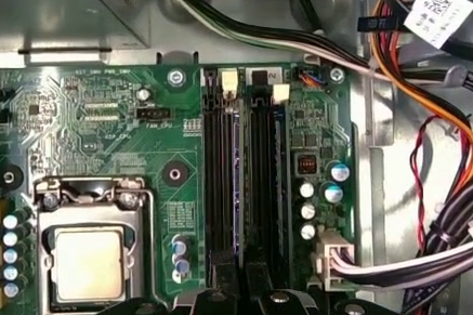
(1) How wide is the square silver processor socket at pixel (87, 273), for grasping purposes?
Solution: I'd say 3.1 cm.
